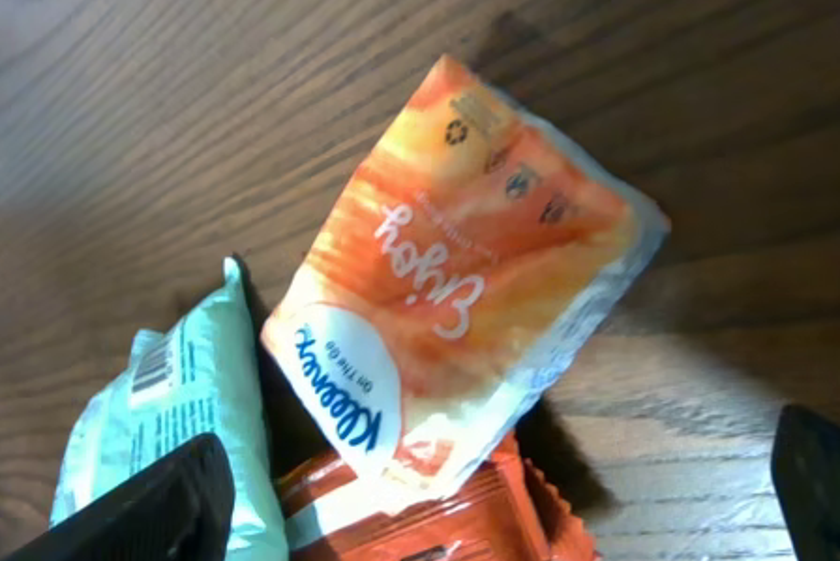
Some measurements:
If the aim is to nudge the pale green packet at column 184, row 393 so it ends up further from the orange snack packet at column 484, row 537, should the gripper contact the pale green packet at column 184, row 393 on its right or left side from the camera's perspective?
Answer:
right
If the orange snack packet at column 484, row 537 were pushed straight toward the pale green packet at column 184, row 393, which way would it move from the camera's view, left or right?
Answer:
left
